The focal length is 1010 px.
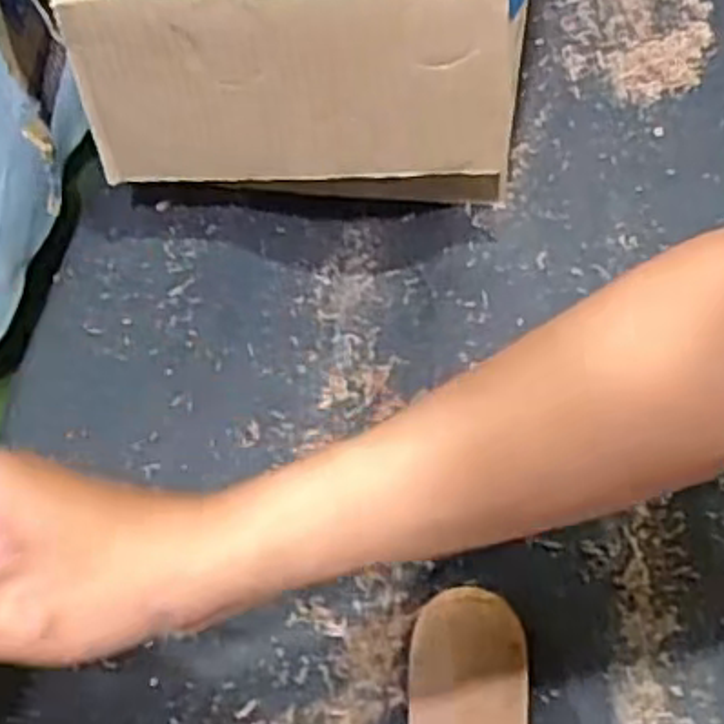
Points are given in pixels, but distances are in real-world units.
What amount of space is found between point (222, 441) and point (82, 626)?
22.4 cm

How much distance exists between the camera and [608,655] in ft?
1.59

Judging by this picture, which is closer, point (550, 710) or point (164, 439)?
point (550, 710)

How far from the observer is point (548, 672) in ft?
1.57

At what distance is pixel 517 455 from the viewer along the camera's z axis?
371mm

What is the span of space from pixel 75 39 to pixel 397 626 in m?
0.33

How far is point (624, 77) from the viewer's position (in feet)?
2.21

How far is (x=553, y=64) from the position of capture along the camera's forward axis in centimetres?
68.5

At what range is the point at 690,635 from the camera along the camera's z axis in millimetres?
488

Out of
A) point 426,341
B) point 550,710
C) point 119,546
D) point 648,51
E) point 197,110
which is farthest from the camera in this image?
point 648,51

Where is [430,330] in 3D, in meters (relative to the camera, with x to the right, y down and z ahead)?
(0.040, -0.019, 0.591)

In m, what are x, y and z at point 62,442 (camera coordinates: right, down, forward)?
(-0.157, 0.041, 0.541)

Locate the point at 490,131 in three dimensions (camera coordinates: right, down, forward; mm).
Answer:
(70, -126, 541)

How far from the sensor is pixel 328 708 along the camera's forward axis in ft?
1.62

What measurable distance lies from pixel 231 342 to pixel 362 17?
8.12 inches

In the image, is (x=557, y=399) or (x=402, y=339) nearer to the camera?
(x=557, y=399)

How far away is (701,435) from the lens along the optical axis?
1.209 feet

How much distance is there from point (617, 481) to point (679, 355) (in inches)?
1.99

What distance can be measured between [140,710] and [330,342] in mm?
228

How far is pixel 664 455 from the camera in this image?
1.218 feet

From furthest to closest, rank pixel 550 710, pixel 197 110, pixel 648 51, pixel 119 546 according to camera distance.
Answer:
pixel 648 51 → pixel 197 110 → pixel 550 710 → pixel 119 546

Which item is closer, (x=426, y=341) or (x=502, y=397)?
(x=502, y=397)

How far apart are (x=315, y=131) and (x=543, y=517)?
0.855 feet
